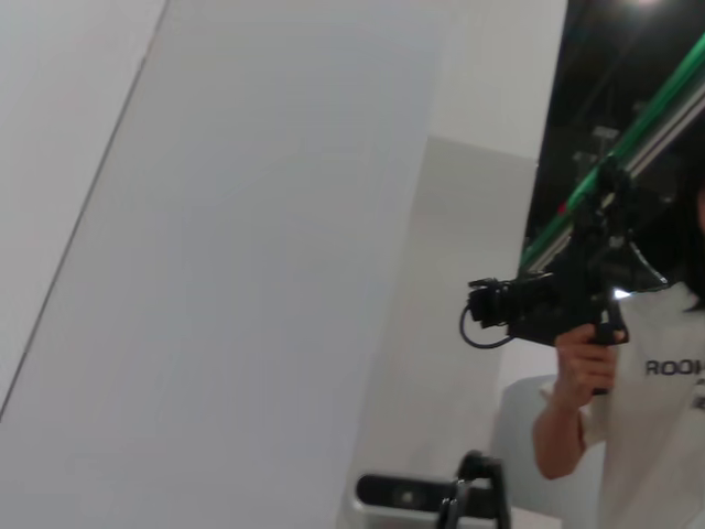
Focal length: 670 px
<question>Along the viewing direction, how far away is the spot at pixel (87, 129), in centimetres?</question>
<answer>78 cm</answer>
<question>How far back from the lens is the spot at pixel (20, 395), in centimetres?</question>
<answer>74 cm</answer>
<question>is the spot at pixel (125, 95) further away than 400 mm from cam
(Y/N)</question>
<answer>Y</answer>
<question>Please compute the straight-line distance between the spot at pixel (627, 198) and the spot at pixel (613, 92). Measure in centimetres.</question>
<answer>380 cm</answer>
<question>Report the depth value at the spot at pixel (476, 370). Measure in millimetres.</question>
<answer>1751 mm</answer>
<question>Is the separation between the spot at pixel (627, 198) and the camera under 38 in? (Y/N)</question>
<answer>N</answer>
